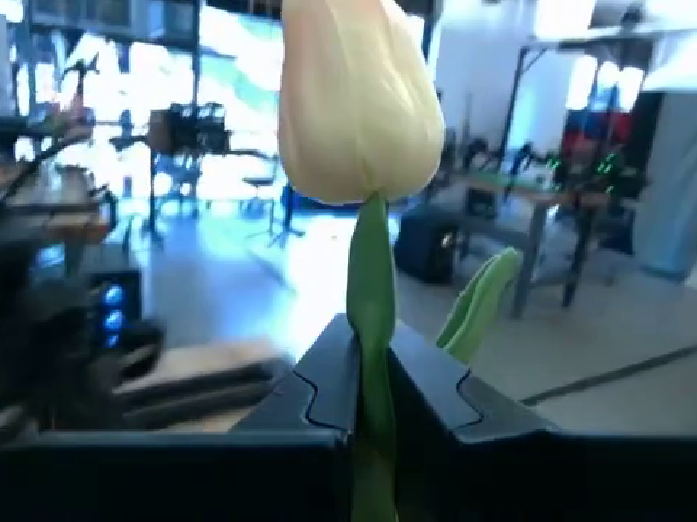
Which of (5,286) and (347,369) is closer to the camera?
(347,369)

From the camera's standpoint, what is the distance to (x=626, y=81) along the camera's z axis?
4572mm

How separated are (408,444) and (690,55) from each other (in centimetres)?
582.1

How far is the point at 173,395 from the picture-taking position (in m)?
0.612

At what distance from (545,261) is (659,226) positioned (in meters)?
1.623

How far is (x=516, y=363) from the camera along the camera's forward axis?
2637mm

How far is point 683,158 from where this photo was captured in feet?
13.996

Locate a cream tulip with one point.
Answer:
(357, 94)

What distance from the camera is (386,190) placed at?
0.094 m

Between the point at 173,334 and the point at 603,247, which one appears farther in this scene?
the point at 603,247

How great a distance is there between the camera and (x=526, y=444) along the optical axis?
0.142ft

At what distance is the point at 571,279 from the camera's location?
3.513 meters

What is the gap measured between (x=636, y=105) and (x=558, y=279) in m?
2.282

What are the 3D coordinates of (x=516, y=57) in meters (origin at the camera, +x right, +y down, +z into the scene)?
(1.575, -1.921, 4.456)

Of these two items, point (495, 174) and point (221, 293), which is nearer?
point (221, 293)

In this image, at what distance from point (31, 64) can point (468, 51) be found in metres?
3.897

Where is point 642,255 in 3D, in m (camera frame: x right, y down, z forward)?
(2.824, -0.050, 4.618)

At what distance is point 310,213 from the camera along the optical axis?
542.2cm
